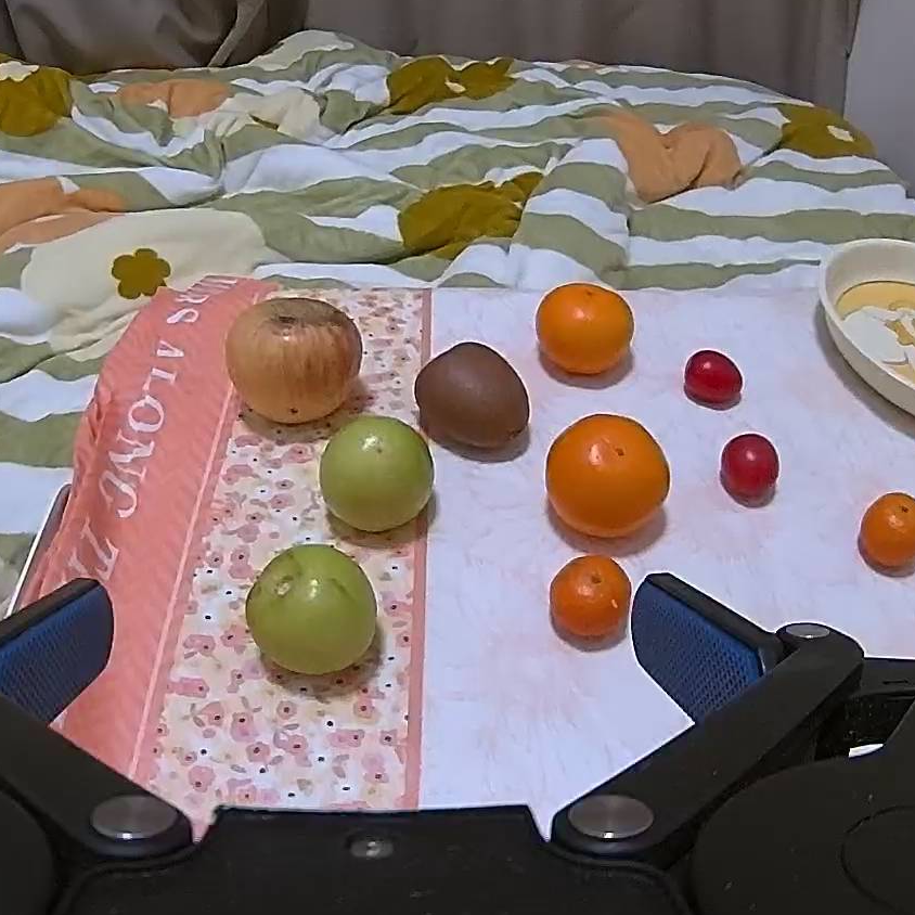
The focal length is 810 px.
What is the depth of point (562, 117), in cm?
114.7
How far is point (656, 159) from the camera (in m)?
1.019
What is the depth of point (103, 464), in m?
0.409
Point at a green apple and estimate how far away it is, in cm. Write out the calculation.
Pixel: (311, 602)
Edges: (245, 609), (376, 609)
Size in pixels = 376 − 245 = 131 px
True size ≈ 5.3 cm
Distance from the camera = focal length × true size / size in pixels = 810 × 5.3 / 131 = 32.8 cm
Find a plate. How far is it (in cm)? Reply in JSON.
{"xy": [890, 333], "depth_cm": 47.7}
